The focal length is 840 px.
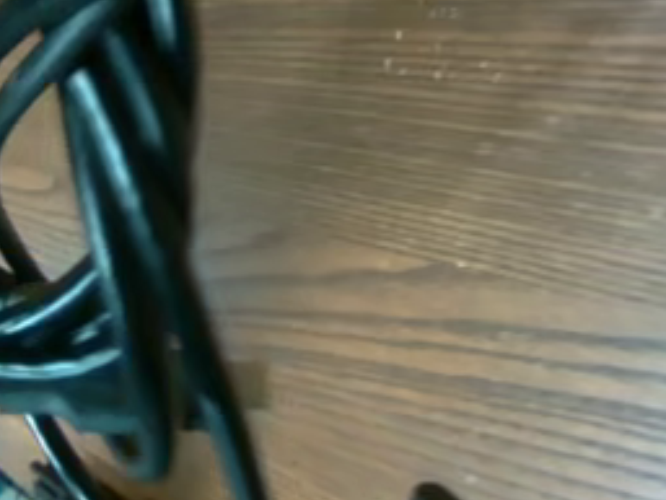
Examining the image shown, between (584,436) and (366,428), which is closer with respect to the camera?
(584,436)

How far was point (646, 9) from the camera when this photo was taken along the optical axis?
0.234 m

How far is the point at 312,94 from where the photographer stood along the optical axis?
0.319 metres

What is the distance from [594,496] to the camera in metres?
0.290

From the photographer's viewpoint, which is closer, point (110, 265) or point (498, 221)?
point (110, 265)

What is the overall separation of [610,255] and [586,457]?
0.228ft

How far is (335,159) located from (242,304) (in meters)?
0.094

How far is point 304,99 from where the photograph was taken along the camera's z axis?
1.058ft

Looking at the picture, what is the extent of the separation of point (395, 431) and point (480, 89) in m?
0.142

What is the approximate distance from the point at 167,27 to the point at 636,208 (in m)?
0.197

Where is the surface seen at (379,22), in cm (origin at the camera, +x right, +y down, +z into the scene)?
(1.5, -7.8, 29.0)

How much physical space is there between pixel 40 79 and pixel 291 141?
0.250 meters

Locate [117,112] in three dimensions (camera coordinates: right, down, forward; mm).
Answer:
(-23, -14, 85)

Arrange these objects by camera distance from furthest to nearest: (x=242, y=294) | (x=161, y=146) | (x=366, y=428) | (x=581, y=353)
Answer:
(x=242, y=294)
(x=366, y=428)
(x=581, y=353)
(x=161, y=146)

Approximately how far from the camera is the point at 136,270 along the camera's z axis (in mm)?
91

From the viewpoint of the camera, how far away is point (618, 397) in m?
0.274

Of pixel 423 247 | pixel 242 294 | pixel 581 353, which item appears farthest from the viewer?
pixel 242 294

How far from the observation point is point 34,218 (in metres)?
0.493

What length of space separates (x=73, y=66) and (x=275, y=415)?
0.319 metres

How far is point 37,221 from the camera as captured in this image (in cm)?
49.2

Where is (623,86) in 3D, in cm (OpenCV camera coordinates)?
(7.8, -4.5, 24.4)

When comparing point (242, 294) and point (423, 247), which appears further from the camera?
point (242, 294)

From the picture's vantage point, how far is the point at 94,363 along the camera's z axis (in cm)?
11.0
